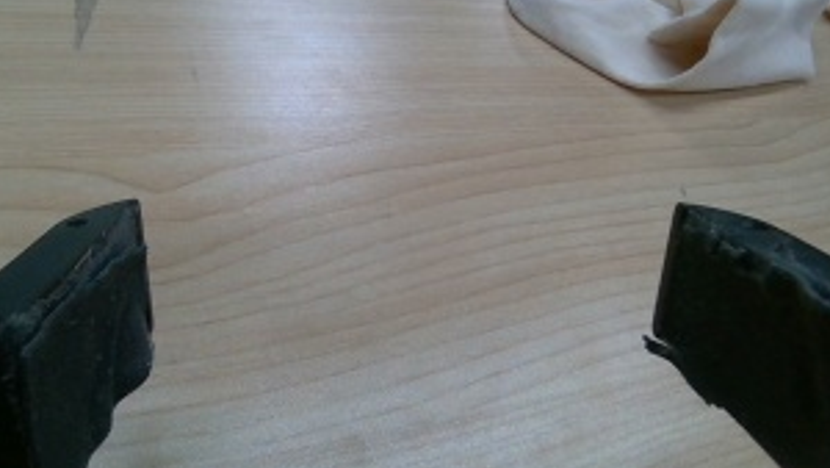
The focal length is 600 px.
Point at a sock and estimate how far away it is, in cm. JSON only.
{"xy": [723, 45], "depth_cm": 21.3}
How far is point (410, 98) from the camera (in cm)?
19.9
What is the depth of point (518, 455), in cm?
12.3
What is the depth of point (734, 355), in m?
0.079
